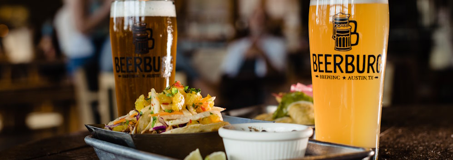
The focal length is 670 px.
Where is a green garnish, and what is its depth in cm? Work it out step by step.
Pixel: (288, 101)
Endpoints: (272, 115), (304, 93)
Apparent size = sqrt((304 - 272)^2 + (115 - 93)^2) = 39 px
Real size ≈ 5.4 cm
Distance from the camera = focal length * real size / apparent size = 670 * 5.4 / 39 = 92.8 cm
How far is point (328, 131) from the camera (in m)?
0.713
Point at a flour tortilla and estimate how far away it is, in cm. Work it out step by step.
Pixel: (197, 128)
Endpoints: (161, 133), (229, 124)
Apparent size = sqrt((229 - 161)^2 + (133 - 124)^2) = 69 px
Real size ≈ 6.5 cm
Distance from the camera = focal length * real size / apparent size = 670 * 6.5 / 69 = 63.1 cm
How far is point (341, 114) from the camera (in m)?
0.699
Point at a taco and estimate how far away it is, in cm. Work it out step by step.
Pixel: (171, 113)
Endpoints: (106, 125), (224, 108)
Apparent size = sqrt((224 - 106)^2 + (125 - 108)^2) = 119 px
Real size ≈ 12.2 cm
Distance from the camera = focal length * real size / apparent size = 670 * 12.2 / 119 = 68.7 cm
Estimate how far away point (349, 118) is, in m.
0.697
